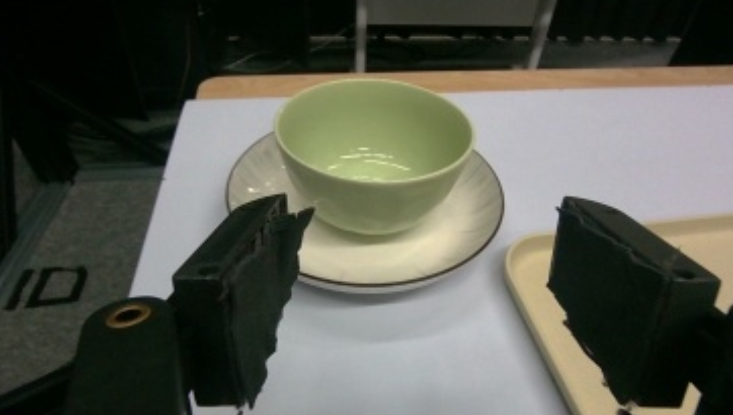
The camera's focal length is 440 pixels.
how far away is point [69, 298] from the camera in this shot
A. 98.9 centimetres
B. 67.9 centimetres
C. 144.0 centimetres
A. 98.9 centimetres
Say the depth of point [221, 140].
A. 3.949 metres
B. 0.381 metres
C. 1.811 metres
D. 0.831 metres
B. 0.381 metres
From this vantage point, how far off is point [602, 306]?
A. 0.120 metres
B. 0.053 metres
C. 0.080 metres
C. 0.080 metres
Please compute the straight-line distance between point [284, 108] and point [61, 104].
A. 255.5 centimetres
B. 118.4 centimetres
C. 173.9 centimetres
B. 118.4 centimetres
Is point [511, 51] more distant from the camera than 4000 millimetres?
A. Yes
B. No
B. No
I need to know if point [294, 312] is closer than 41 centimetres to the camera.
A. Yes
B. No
A. Yes
